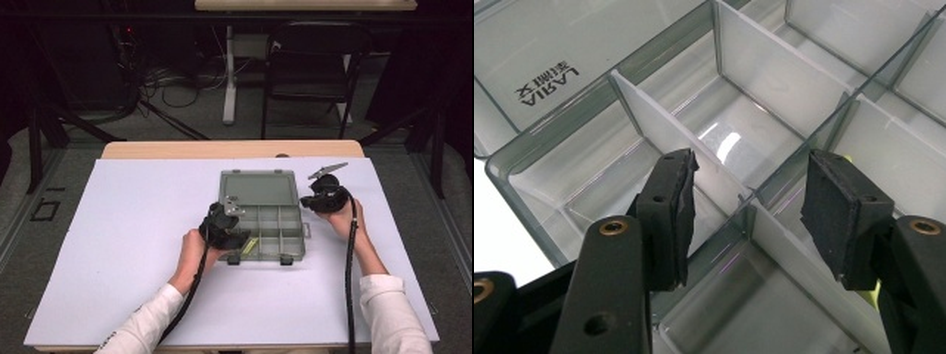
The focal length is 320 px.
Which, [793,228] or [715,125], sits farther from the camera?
[715,125]

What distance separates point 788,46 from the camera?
0.107 metres

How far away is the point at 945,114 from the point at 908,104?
0.61 inches

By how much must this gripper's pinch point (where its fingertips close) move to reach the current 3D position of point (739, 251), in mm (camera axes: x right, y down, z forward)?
(-6, 22, 9)

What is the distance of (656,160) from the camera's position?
139mm

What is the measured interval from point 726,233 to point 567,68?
0.434ft

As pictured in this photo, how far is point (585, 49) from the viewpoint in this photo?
17.1 centimetres

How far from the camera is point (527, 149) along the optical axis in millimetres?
101

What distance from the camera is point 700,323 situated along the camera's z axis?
112mm

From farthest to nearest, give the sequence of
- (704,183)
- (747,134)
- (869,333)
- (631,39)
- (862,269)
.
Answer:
1. (631,39)
2. (747,134)
3. (704,183)
4. (869,333)
5. (862,269)

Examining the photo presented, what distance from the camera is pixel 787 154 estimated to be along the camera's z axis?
136 mm

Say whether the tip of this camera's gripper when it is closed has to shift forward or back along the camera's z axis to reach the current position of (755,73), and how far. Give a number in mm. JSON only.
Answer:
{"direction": "forward", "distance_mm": 20}

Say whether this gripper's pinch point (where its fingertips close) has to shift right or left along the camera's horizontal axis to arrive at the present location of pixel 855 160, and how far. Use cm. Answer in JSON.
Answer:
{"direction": "right", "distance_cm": 3.9}

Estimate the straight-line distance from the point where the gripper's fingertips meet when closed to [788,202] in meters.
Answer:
0.020

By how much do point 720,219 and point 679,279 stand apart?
0.058 m

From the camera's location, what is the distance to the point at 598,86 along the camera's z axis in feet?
0.344

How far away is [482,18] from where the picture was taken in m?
0.187

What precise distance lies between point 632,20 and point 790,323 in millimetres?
169

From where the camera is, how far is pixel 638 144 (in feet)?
0.471

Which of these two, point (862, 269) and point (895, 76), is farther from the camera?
point (895, 76)

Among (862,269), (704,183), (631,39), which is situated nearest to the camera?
(862,269)

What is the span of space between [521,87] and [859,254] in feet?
0.562

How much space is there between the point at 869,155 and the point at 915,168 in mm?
16

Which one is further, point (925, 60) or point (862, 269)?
point (925, 60)

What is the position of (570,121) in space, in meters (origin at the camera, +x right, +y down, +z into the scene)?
(-0.045, -0.018, 0.107)

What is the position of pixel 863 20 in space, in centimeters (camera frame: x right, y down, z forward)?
(6.6, -6.7, 13.1)

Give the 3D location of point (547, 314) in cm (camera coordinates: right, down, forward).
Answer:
(-2.7, 2.3, 5.3)
